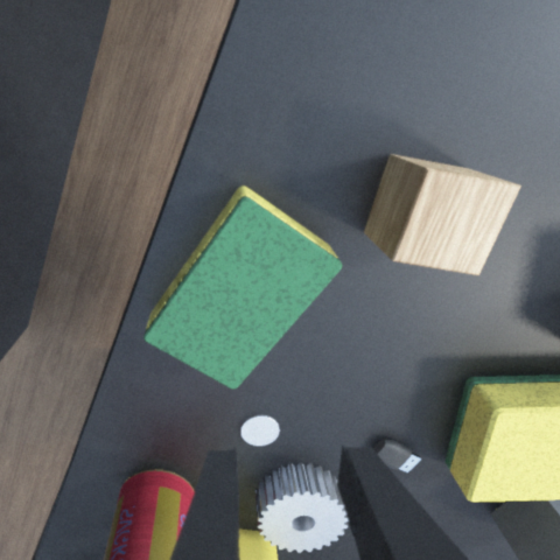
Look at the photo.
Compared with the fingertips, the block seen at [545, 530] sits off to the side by 0.194m right.
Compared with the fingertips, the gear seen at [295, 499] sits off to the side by 0.030m right.
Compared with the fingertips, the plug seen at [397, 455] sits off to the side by 0.098m right.
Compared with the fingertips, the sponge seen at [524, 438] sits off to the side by 0.154m right.
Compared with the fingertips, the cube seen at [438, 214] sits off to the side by 0.072m right.
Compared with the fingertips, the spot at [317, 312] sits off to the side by 0.038m right.
